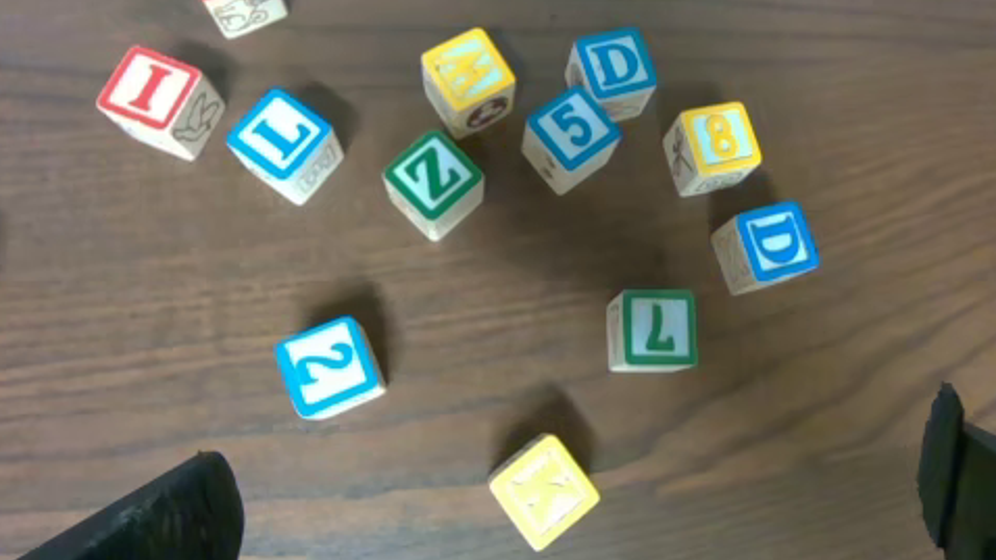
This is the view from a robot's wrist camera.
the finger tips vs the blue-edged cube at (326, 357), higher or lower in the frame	lower
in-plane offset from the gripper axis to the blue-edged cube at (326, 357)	8.9 centimetres to the left / 6.7 centimetres down
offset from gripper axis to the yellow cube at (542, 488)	0.9 centimetres to the left / 11.1 centimetres down
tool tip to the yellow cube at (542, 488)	16.2 centimetres
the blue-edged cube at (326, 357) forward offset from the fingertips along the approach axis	13.7 centimetres
